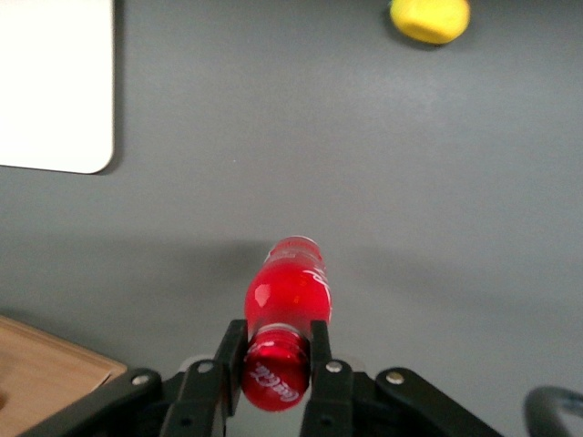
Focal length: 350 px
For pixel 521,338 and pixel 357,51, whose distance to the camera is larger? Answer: pixel 521,338
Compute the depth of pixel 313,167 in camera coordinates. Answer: 44 cm
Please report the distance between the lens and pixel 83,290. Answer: 48 cm
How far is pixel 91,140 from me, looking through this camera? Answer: 44 cm
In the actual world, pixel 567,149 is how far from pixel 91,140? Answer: 59 cm
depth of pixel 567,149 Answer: 43 cm
